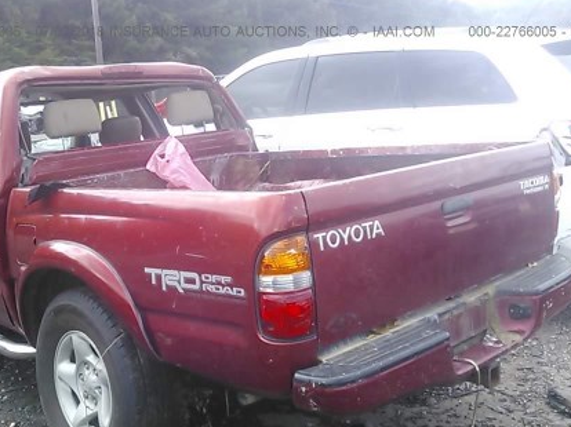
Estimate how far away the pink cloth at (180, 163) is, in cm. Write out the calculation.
Edges: (163, 140), (214, 191)
Actual span ≈ 38.8 cm
Span in the image = √((214 − 163)² + (191 − 140)²) = 72 px
Focal length ≈ 700 px
Distance from the camera = focal length × actual span ÷ span in the image = 700 × 38.8 ÷ 72 = 377.2 cm
